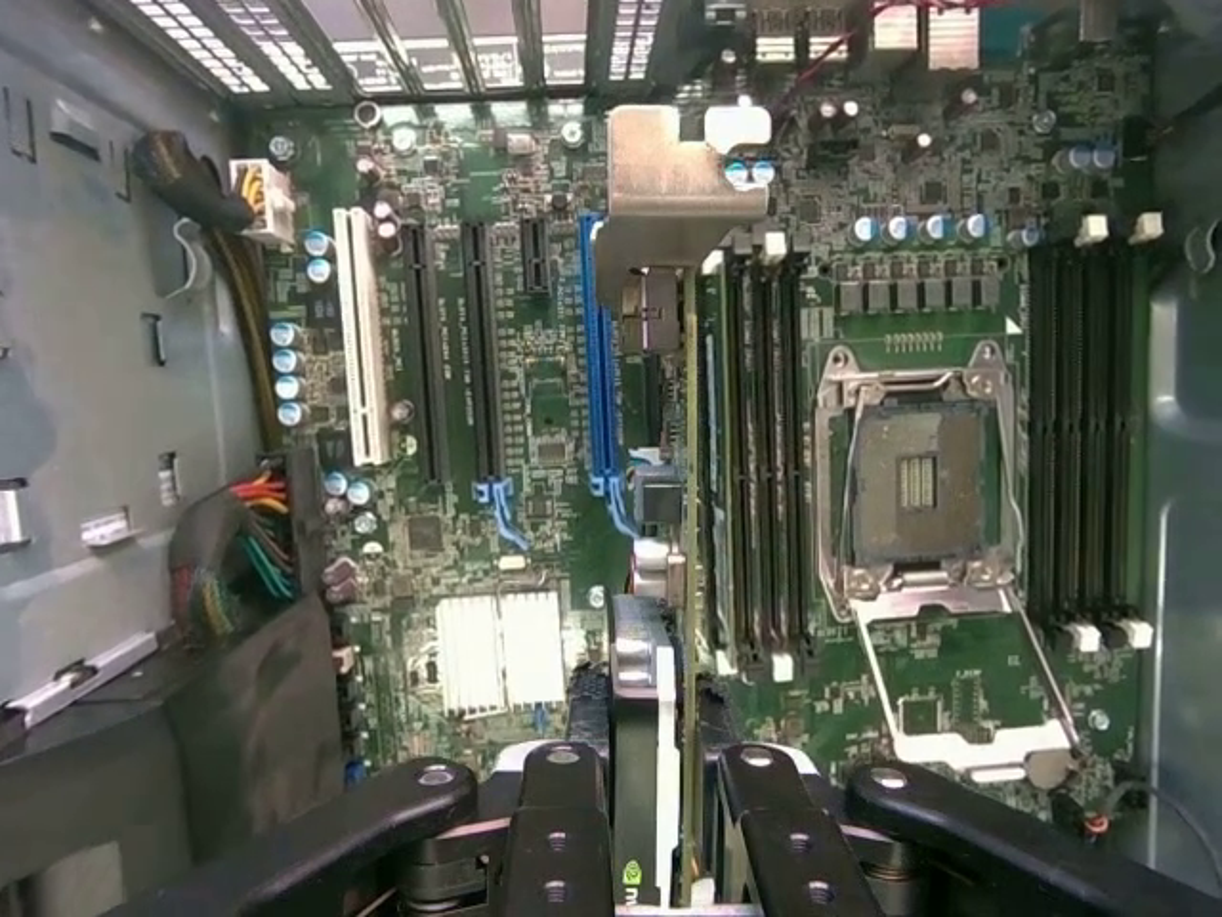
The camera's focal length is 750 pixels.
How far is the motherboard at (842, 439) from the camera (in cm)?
27.6
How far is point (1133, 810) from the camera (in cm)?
29.7
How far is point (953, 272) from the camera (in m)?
0.273
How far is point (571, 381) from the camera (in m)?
0.270
